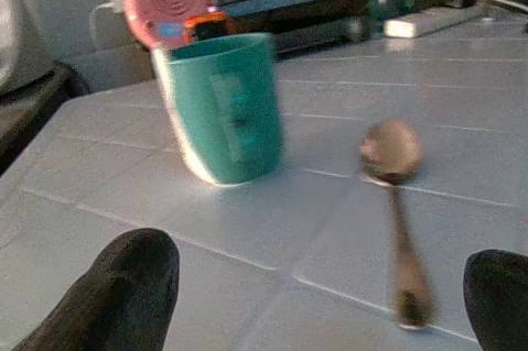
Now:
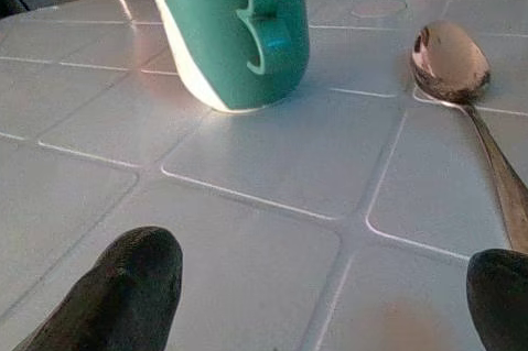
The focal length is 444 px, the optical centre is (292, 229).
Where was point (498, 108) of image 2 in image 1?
[420, 188]
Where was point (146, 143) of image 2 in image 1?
[155, 208]
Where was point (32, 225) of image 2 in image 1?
[64, 267]
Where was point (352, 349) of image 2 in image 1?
out of view
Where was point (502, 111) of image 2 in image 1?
[421, 190]
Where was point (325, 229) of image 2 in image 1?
[265, 276]
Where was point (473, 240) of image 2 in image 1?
[364, 287]
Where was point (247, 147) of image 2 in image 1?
[227, 214]
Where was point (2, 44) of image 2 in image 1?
[63, 123]
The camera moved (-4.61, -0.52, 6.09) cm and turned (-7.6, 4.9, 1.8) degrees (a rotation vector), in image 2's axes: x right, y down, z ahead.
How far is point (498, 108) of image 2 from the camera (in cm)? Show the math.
Match in image 1: (420, 188)
Lens distortion: small
Corrected for the turn = (420, 188) rotated by (7.6, -4.9, -1.8) degrees = (380, 126)
Shift in x = 380 − 498 = -118 px
Pixels from centre = 380 − 292 = 88 px
Depth = (focal length × move right − pixels from centre × move ahead) / shift = (444 × (-4.61) − 88 × 6.09) / (-118) = (-2046.84 − 535.92) / (-118) = -2582.76 / (-118) = 21.9 cm
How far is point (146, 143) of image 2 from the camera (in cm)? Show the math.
Match in image 1: (155, 208)
Lens distortion: small
Corrected for the turn = (155, 208) rotated by (7.6, -4.9, -1.8) degrees = (108, 152)
Shift in x = 108 − 146 = -38 px
Pixels from centre = 108 − 292 = -184 px
Depth = (focal length × move right − pixels from centre × move ahead) / shift = (444 × (-4.61) − (-184) × 6.09) / (-38) = (-2046.84 − (-1120.56)) / (-38) = -926.28 / (-38) = 24.4 cm
